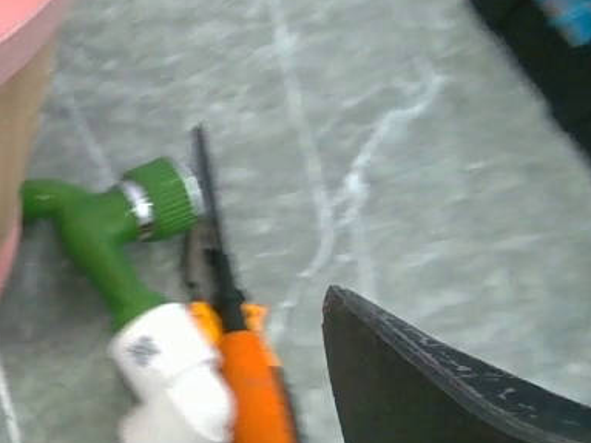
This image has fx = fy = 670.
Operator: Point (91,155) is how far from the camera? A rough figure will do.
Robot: about 345 millimetres
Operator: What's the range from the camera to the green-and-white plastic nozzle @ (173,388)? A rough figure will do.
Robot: about 257 millimetres
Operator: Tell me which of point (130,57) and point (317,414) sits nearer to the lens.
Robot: point (317,414)
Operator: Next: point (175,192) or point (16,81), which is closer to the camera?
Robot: point (16,81)
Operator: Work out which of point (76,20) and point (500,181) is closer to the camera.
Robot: point (76,20)
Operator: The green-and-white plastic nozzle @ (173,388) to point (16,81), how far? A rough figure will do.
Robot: about 135 millimetres
